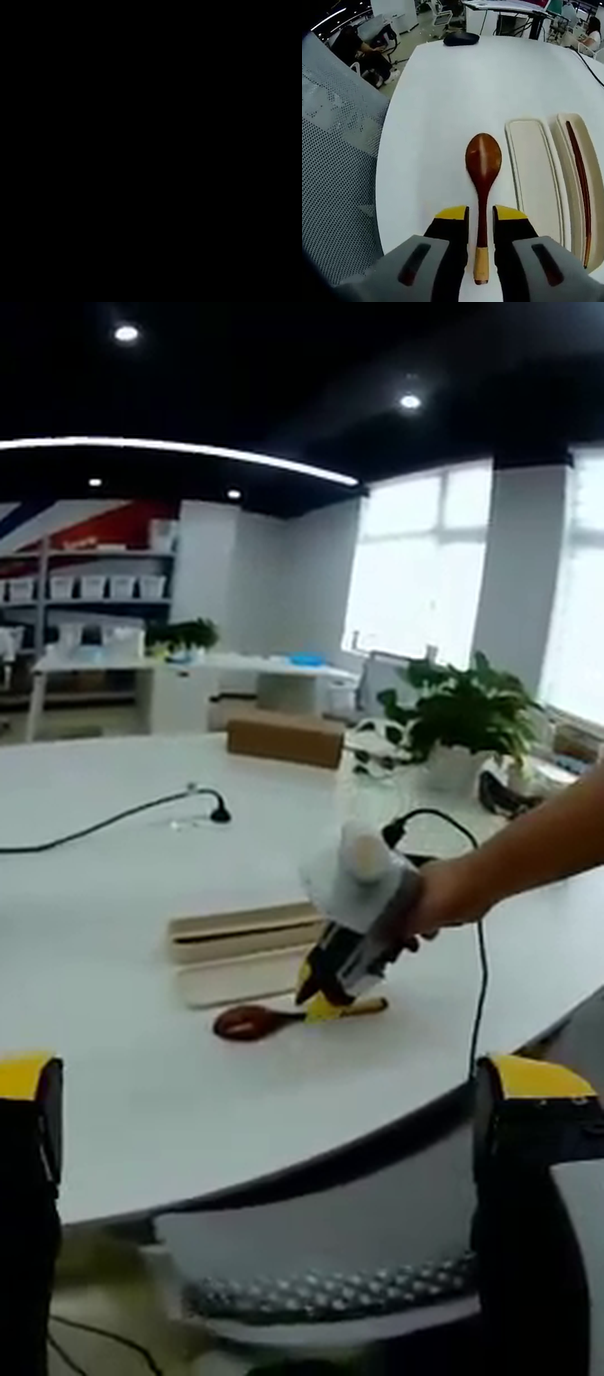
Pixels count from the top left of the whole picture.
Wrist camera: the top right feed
Q1. How far away does the spot at pixel column 478, row 37 sit from the point where this was shot?
A1. 0.265 m

Q2. How far back from the lens is the chopsticks seen at column 583, row 183?
A2. 0.102 m

Q3. Not the pixel distance, the real one: how far is the spoon seen at column 483, row 167 from the chopsticks seen at column 583, row 183?
A3. 0.136 m

Q4. Tell me the distance from the viewpoint to the case seen at column 537, row 182.
A4. 0.126 m

Q5. distance from the case seen at column 537, row 182 to the spot at pixel column 478, row 37?
A5. 0.381 m

Q6. When you look at this photo, can you tell me which of the two, the spoon seen at column 483, row 167 or the spot at pixel column 516, row 73, is positioned farther away from the camera that took it?
A6. the spot at pixel column 516, row 73

Q7. Looking at this photo, what's the depth of the spot at pixel column 489, row 184?
A7. 0.131 m

Q8. How far into the scene is the spot at pixel column 474, row 121, counting from the camera?
A8. 0.171 m

